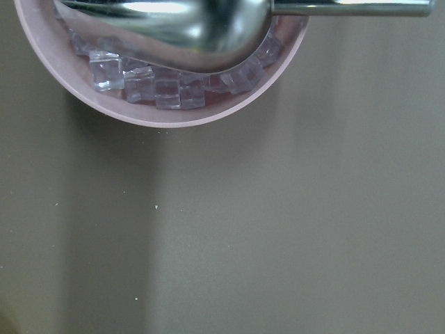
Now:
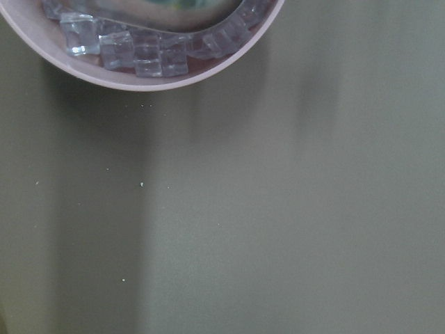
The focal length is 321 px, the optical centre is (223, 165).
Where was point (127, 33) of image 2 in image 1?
[149, 69]
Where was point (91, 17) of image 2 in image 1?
[117, 55]
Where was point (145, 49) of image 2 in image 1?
[166, 83]
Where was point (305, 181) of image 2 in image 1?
[313, 208]
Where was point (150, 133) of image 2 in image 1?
[165, 158]
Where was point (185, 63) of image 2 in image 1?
[202, 97]
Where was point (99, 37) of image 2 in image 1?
[123, 72]
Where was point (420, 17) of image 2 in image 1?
[425, 54]
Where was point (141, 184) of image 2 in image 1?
[156, 206]
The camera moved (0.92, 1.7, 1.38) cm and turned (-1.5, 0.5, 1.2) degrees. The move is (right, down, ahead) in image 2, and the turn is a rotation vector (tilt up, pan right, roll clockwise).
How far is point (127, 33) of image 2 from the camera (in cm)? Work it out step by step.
Match in image 1: (149, 69)
Lens distortion: small
Without the rotation = (149, 69) rotated by (1.5, -0.5, -1.2) degrees = (143, 61)
Disparity in y = 61 - 33 = 28 px
Pixels from centre = 61 - 165 = -104 px
Depth = (focal length · move down - pixels from centre · move ahead) / disparity = (321 · 1.7 - (-104) · 1.38) / 28 = (545.7 - (-143.52)) / 28 = 689.22 / 28 = 24.6 cm
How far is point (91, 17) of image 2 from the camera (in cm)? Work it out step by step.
Match in image 1: (117, 55)
Lens distortion: small
Without the rotation = (117, 55) rotated by (1.5, -0.5, -1.2) degrees = (110, 47)
Disparity in y = 47 - 17 = 30 px
Pixels from centre = 47 - 165 = -118 px
Depth = (focal length · move down - pixels from centre · move ahead) / disparity = (321 · 1.7 - (-118) · 1.38) / 30 = (545.7 - (-162.84)) / 30 = 708.54 / 30 = 23.6 cm
